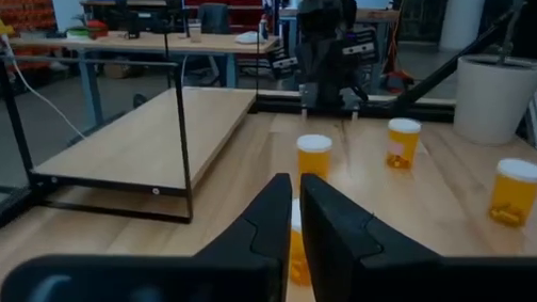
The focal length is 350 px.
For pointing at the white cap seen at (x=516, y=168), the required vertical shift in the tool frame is down.
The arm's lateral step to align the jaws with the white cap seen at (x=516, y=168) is 10.5 inches to the right.
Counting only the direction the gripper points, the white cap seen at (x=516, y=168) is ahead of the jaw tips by 9.9 inches.
